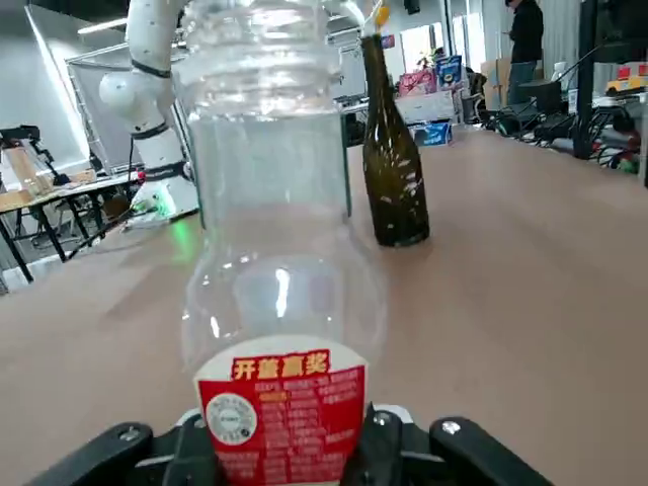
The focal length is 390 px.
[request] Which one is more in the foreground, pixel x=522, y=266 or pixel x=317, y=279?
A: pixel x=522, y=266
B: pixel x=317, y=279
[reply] B
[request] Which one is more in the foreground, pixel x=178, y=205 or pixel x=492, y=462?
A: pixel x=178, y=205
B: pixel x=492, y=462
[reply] B
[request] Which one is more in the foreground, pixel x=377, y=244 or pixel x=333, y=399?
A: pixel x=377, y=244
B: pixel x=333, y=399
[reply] B
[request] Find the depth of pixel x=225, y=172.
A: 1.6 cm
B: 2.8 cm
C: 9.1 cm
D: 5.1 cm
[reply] C
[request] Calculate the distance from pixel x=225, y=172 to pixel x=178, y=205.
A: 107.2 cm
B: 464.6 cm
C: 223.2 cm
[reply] A
